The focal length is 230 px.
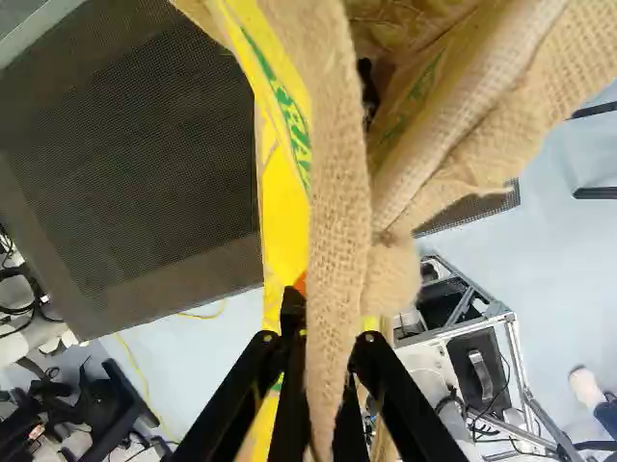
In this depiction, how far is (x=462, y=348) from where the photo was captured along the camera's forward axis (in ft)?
2.097

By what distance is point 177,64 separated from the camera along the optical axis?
409mm

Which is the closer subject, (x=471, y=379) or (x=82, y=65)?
(x=82, y=65)

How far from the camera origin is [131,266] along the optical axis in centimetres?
52.8

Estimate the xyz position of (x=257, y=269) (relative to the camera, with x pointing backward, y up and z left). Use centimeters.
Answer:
(-50.2, -6.3, 13.1)

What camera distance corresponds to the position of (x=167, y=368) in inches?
58.74

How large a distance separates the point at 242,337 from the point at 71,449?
1.990 meters

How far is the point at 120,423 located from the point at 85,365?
0.507 meters

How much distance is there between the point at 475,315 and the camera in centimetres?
66.7

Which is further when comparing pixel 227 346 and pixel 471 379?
pixel 227 346

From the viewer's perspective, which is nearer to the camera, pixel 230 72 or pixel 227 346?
pixel 230 72

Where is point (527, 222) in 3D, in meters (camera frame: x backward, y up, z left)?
(-1.028, 0.080, -0.958)

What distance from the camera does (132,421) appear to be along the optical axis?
58.23 inches

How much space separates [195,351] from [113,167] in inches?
52.12

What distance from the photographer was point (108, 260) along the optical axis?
1.736 ft

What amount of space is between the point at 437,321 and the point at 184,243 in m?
0.770

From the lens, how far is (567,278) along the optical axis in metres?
1.080

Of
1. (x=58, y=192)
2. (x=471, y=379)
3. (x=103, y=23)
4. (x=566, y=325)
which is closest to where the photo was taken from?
(x=103, y=23)

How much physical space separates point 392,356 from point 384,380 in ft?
0.044

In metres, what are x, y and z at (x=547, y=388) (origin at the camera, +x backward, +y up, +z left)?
(-1.262, -0.851, -1.316)

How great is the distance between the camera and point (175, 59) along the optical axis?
0.406 meters

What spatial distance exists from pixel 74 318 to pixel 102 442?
1361mm

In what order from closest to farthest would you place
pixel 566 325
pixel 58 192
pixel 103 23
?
1. pixel 103 23
2. pixel 58 192
3. pixel 566 325
